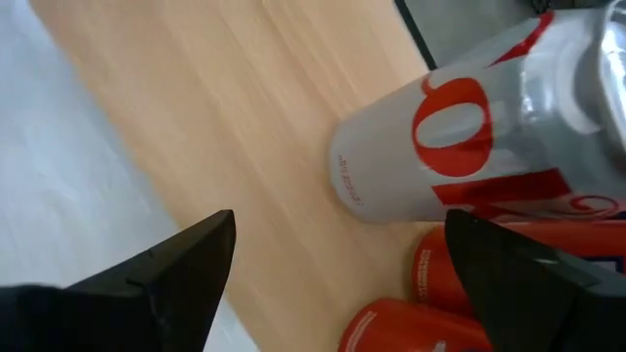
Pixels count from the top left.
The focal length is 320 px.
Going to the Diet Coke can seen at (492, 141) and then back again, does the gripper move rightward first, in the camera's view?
yes
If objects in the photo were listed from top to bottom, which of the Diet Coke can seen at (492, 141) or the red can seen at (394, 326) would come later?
the red can
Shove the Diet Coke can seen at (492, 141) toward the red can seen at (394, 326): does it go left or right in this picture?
left
